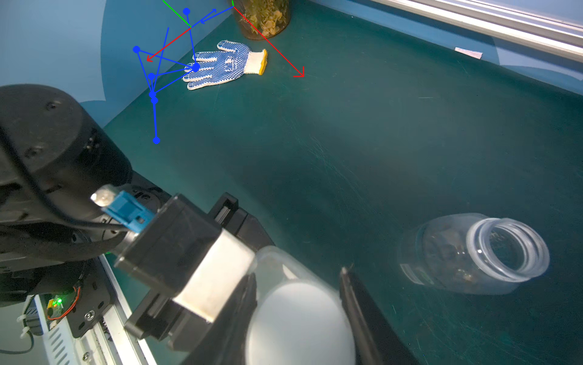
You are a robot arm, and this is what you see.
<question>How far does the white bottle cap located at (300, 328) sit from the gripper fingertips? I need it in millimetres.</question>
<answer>23 mm.</answer>
